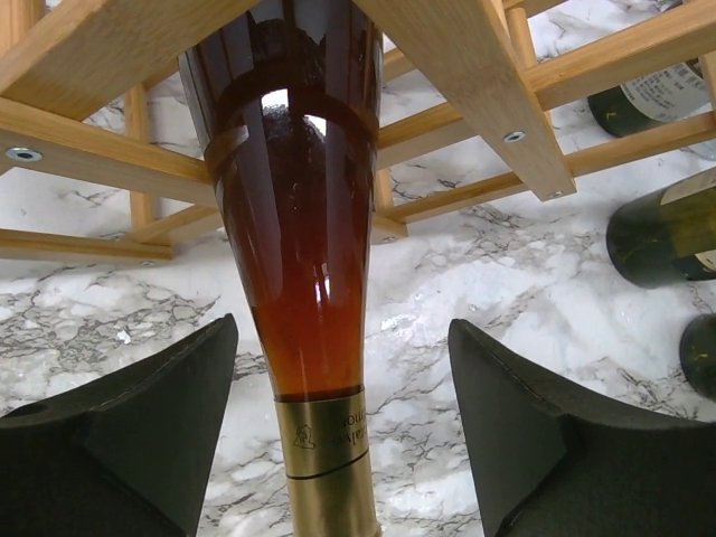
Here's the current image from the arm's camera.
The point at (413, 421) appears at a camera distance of 288 millimeters.
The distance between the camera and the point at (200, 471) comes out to 116 millimeters.
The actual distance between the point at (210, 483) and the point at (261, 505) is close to 32 millimeters.
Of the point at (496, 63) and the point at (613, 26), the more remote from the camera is the point at (613, 26).
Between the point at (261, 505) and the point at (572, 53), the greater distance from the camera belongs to the point at (261, 505).
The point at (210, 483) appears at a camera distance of 253 millimeters.
